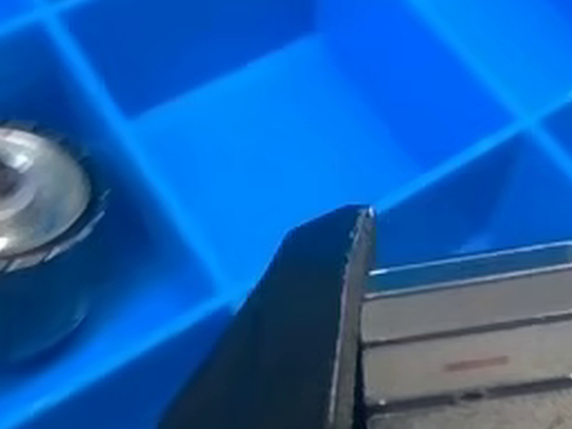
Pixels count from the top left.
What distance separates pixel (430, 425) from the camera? about 7.3 cm
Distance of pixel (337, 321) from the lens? about 7.3 cm
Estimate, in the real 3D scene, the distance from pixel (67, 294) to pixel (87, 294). about 0.6 cm
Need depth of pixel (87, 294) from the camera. about 14.1 cm
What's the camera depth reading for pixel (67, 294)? about 13.5 cm
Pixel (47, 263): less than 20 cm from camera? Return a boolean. true
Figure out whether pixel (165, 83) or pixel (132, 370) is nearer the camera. pixel (132, 370)
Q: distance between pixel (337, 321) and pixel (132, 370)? about 4.9 cm
